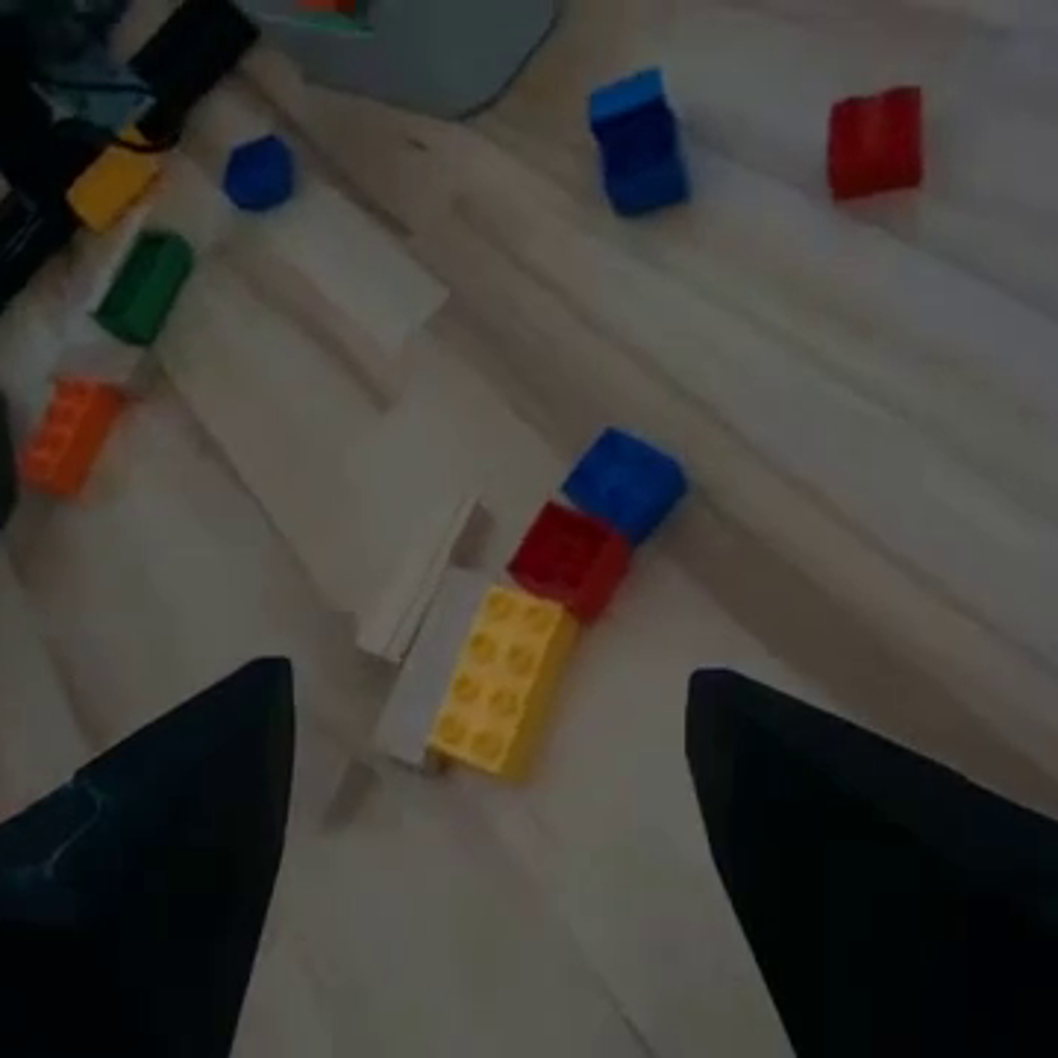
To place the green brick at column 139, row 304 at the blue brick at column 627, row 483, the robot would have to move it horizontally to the right in the image.
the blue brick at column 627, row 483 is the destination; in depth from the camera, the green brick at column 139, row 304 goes closer
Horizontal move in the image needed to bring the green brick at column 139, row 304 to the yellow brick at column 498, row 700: right.
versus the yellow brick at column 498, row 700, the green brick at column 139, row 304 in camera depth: farther
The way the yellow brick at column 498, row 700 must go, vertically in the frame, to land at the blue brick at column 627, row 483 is up.
